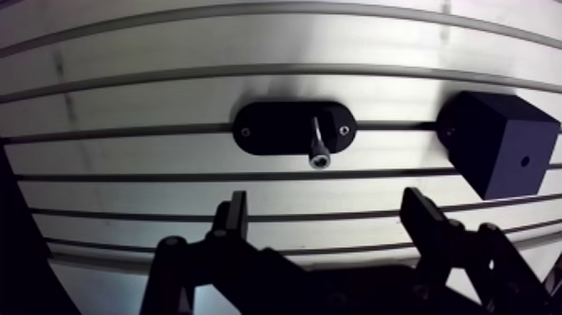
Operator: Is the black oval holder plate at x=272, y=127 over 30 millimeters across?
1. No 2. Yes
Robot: 2. Yes
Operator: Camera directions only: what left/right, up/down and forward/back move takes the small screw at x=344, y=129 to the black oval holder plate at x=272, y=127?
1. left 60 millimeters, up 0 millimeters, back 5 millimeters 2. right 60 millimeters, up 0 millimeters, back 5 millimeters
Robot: 1. left 60 millimeters, up 0 millimeters, back 5 millimeters
